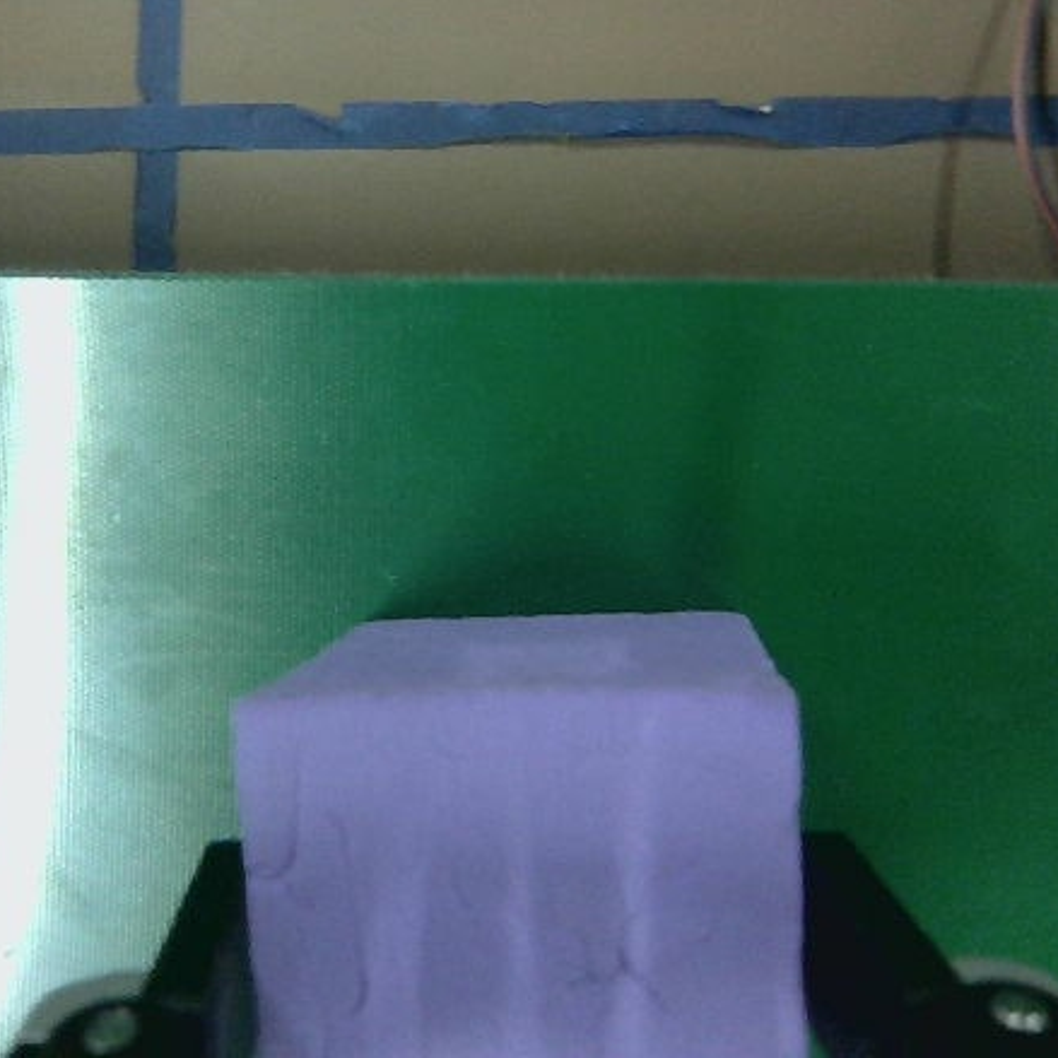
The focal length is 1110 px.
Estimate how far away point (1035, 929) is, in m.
0.17
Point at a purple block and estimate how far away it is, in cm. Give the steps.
Location: (524, 827)
Edges: (243, 846), (798, 833)
Size in pixels = sqrt((798 - 243)**2 + (846 - 833)**2) = 555 px
True size ~ 6.5 cm
Depth = focal length * true size / size in pixels = 1110 * 6.5 / 555 = 13.0 cm
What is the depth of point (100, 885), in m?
0.19
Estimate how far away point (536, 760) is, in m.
0.13
